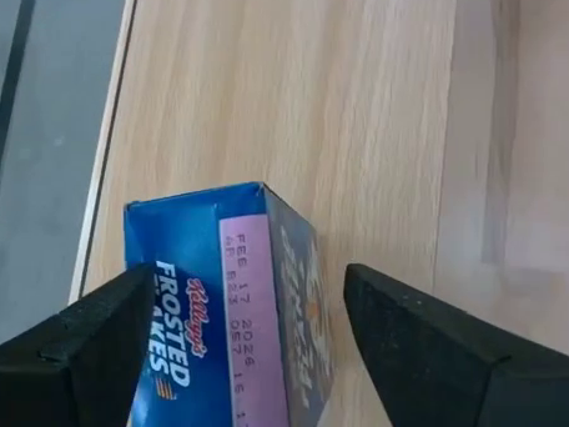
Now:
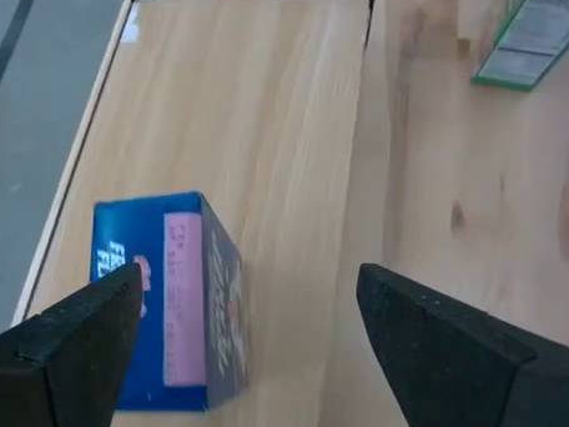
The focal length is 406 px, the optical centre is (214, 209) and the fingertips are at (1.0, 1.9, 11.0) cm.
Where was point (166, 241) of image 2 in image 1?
[224, 258]
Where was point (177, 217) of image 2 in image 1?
[235, 223]
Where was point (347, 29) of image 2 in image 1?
out of view
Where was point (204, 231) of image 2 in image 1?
[271, 234]
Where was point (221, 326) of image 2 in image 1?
[301, 343]
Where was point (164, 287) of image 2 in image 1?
[225, 320]
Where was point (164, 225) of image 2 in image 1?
[219, 236]
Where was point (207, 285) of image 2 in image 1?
[281, 303]
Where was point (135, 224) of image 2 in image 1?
[182, 234]
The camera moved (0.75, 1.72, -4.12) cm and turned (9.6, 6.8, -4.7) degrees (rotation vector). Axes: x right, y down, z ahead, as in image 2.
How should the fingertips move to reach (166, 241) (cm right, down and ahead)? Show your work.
Same point in image 1: (224, 258)
Lens distortion: small
Without the rotation = (224, 258) rotated by (-9.6, -6.8, 4.7) degrees = (168, 328)
Parallax in y = 328 - 241 = 87 px
Pixels from centre = 328 - 209 = 119 px
Depth = (focal length * move down - pixels from centre * move ahead) / parallax = (406 * 1.72 - 119 * (-4.12)) / 87 = (698.32 - (-490.28)) / 87 = 1188.6 / 87 = 13.7 cm
Right of the camera = (x - centre x) * depth / focal length = (166 - 214) * 13.7 / 406 = -1.6 cm
Down from the camera = (y - centre y) * depth / focal length = (241 - 209) * 13.7 / 406 = 1.1 cm
Offset = (right, down, depth) - fingertips = (-1.6, 1.1, 13.7) - (1.0, 1.9, 11.0) = (-2.6, -0.8, 2.7) cm
Between the fingers? no
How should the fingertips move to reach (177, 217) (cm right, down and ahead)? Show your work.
Same point in image 1: (235, 223)
Lens distortion: small
Without the rotation = (235, 223) rotated by (-9.6, -6.8, 4.7) degrees = (183, 292)
Parallax in y = 292 - 217 = 75 px
Pixels from centre = 292 - 209 = 83 px
Depth = (focal length * move down - pixels from centre * move ahead) / parallax = (406 * 1.72 - 83 * (-4.12)) / 75 = (698.32 - (-341.96)) / 75 = 1040.28 / 75 = 13.9 cm
Right of the camera = (x - centre x) * depth / focal length = (177 - 214) * 13.9 / 406 = -1.3 cm
Down from the camera = (y - centre y) * depth / focal length = (217 - 209) * 13.9 / 406 = 0.3 cm
Offset = (right, down, depth) - fingertips = (-1.3, 0.3, 13.9) - (1.0, 1.9, 11.0) = (-2.3, -1.6, 2.9) cm
Between the fingers? no
